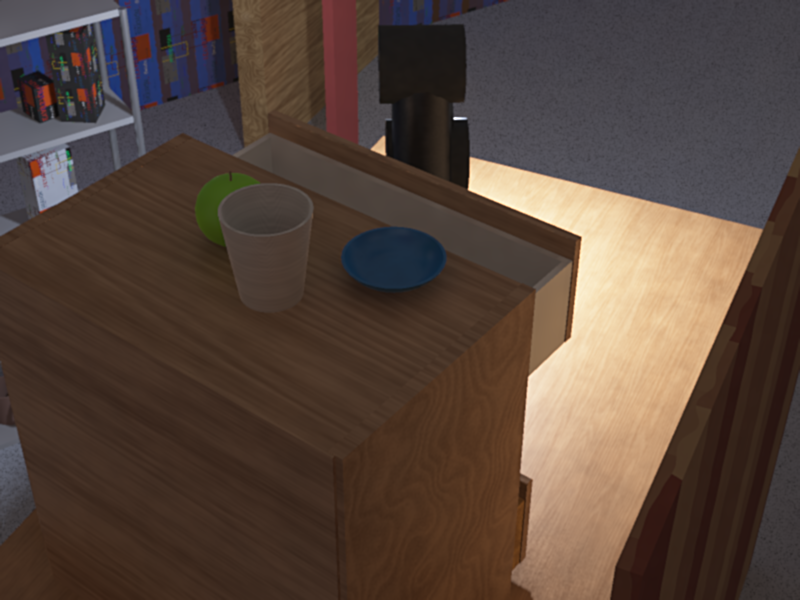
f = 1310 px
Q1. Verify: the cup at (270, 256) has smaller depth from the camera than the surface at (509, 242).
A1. yes

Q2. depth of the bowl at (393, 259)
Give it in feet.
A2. 4.3

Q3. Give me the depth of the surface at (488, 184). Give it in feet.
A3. 7.6

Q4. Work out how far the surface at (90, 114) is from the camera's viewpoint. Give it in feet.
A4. 8.6

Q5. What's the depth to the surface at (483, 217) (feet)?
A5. 4.7

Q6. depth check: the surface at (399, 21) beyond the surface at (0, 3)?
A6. yes

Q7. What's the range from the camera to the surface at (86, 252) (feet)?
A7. 4.3

